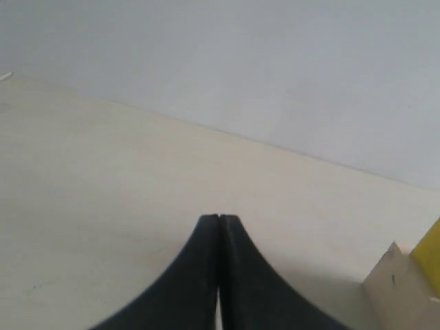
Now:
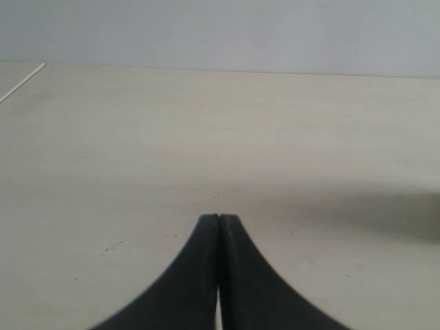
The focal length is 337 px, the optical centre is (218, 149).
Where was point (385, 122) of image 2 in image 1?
[325, 207]
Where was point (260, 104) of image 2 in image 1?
[220, 164]
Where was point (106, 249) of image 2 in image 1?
[36, 290]
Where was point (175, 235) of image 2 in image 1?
[111, 286]
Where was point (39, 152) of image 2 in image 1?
out of view
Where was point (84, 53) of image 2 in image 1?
[60, 73]
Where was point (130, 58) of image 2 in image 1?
[104, 88]
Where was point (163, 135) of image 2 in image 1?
[121, 176]
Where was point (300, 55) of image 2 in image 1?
[263, 126]
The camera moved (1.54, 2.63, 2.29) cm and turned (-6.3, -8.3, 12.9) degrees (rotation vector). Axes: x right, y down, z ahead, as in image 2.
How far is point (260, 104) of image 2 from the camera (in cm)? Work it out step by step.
Same point in image 1: (220, 164)
Lens distortion: small
Corrected for the turn = (220, 164) rotated by (6.3, 8.3, -12.9) degrees = (268, 121)
Parallax in y = 121 − 104 = 17 px
Pixels from centre = 121 − 149 = -28 px
Depth = (focal length × move down − pixels from centre × move ahead) ÷ parallax = (337 × 2.63 − (-28) × 2.29) ÷ 17 = (886.31 − (-64.12)) ÷ 17 = 950.43 ÷ 17 = 55.9 cm
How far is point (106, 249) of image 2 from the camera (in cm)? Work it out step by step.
Same point in image 1: (36, 290)
Lens distortion: small
Corrected for the turn = (36, 290) rotated by (6.3, 8.3, -12.9) degrees = (128, 270)
Parallax in x = 128 − 106 = 22 px
Pixels from centre = 128 − 218 = -90 px
Depth = (focal length × move right − pixels from centre × move ahead) ÷ parallax = (337 × 1.54 − (-90) × 2.29) ÷ 22 = (518.98 − (-206.1)) ÷ 22 = 725.08 ÷ 22 = 33.0 cm
